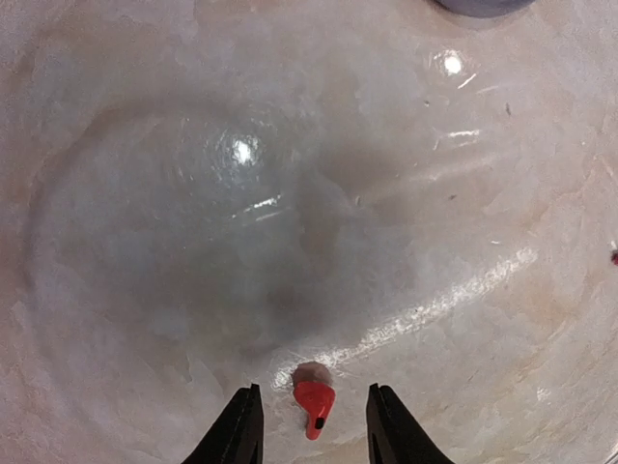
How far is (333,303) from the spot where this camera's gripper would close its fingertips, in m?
0.040

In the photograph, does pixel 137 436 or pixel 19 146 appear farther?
pixel 137 436

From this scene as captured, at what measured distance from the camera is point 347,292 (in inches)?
4.89

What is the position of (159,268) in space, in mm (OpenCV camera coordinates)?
(-57, 13, 120)

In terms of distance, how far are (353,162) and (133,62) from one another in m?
0.093

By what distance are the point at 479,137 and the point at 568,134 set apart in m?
0.051

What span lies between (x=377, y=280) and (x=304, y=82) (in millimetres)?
76

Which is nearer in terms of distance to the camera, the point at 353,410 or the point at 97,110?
the point at 97,110

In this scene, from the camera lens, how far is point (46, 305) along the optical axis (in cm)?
12.0

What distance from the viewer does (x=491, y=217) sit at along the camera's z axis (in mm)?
122

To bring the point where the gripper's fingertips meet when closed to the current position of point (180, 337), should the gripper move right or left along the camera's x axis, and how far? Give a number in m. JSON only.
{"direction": "left", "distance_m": 0.053}

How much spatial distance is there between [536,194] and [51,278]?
0.212m

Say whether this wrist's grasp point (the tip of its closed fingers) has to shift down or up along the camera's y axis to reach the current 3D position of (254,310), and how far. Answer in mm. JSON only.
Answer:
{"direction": "up", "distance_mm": 22}

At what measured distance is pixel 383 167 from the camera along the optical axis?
4.64 inches

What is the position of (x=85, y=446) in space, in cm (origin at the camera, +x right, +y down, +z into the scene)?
(-12.4, 11.7, 13.3)

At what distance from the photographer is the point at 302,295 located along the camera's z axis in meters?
0.124

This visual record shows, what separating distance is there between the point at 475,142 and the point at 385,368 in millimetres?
97

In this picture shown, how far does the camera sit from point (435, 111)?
0.115m

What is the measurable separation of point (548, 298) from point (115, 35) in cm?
21.9

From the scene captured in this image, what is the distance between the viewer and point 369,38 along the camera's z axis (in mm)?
110

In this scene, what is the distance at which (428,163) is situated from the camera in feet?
0.388

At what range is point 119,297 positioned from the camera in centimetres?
12.1

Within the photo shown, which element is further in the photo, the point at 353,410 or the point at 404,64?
the point at 353,410

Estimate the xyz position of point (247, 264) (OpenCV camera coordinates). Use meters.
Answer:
(-0.022, 0.011, 0.121)

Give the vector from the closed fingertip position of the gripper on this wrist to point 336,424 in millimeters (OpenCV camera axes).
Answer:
(10, 34, 39)
